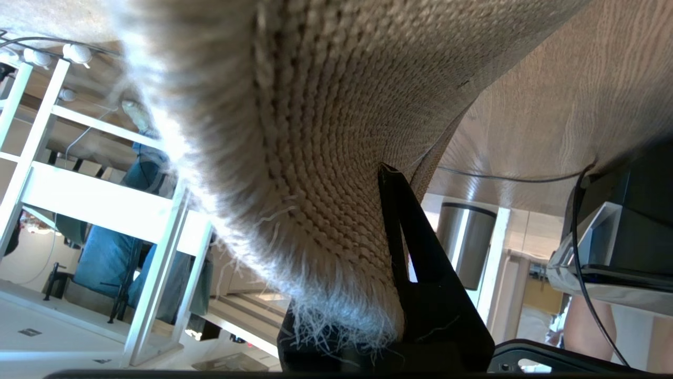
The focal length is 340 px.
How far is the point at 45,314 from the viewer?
1087mm

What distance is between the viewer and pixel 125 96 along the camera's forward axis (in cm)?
116.6

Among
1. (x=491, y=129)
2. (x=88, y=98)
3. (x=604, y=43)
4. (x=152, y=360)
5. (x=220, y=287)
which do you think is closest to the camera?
(x=604, y=43)

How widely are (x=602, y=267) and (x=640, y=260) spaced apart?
0.135ft

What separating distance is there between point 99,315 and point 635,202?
148.3 centimetres

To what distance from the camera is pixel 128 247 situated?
1.236 m

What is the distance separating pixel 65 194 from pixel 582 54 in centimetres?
142.3

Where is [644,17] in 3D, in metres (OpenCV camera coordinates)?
(0.290, -0.167, 0.322)

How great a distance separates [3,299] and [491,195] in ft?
5.426

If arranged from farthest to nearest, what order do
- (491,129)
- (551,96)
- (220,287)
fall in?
1. (220,287)
2. (491,129)
3. (551,96)

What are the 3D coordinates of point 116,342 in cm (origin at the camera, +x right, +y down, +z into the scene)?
(-67.0, 44.8, 102.4)

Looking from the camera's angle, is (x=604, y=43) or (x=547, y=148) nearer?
(x=604, y=43)

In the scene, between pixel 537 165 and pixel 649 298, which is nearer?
pixel 649 298

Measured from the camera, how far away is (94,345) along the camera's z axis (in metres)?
0.977

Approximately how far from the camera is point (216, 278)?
2088 mm

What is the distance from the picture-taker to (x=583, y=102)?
484 millimetres

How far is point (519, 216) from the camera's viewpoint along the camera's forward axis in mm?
1428

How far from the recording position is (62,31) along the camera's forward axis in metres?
0.705

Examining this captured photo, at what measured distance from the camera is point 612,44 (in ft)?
1.190

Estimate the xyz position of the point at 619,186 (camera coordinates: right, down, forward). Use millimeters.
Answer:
(438, -12, 529)

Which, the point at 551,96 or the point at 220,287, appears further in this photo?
the point at 220,287

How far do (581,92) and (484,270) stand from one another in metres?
1.039

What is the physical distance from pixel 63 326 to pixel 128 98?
0.761m
